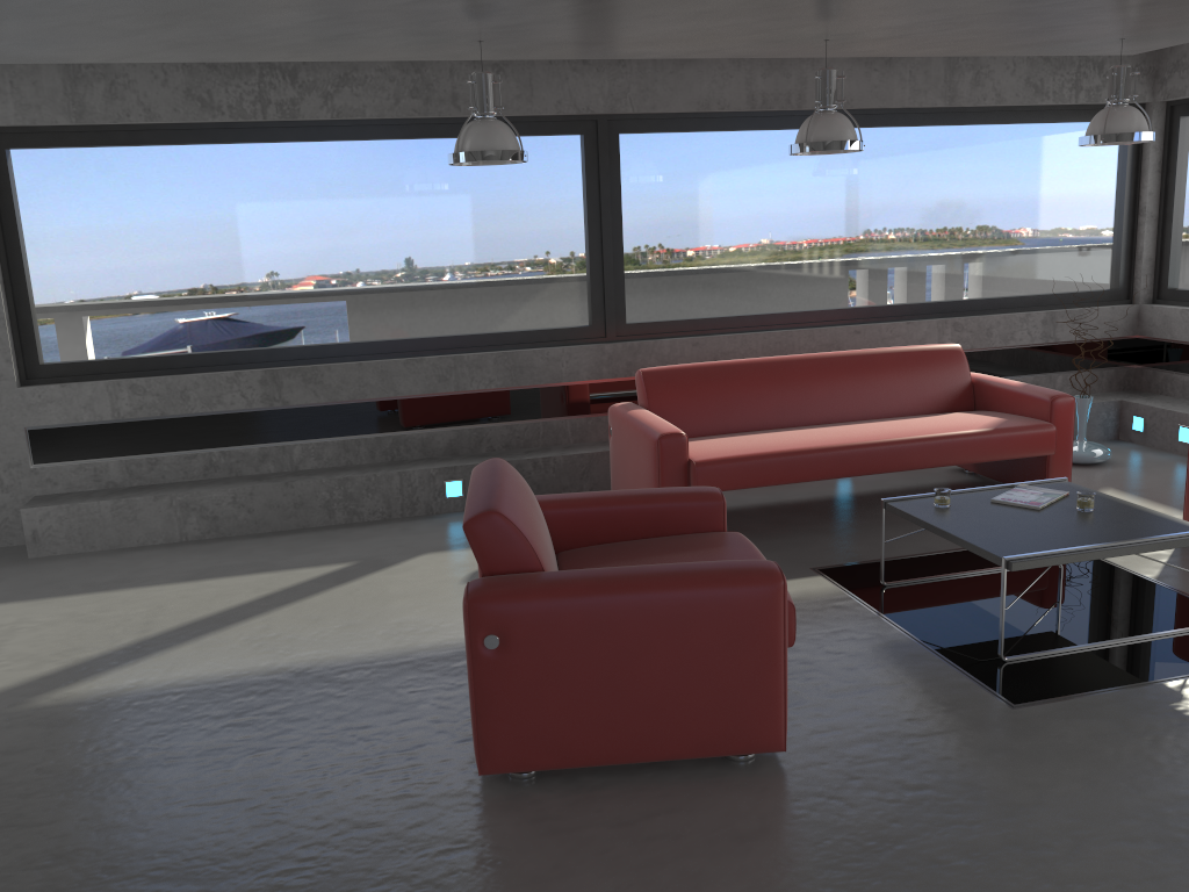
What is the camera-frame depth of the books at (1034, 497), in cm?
482.8
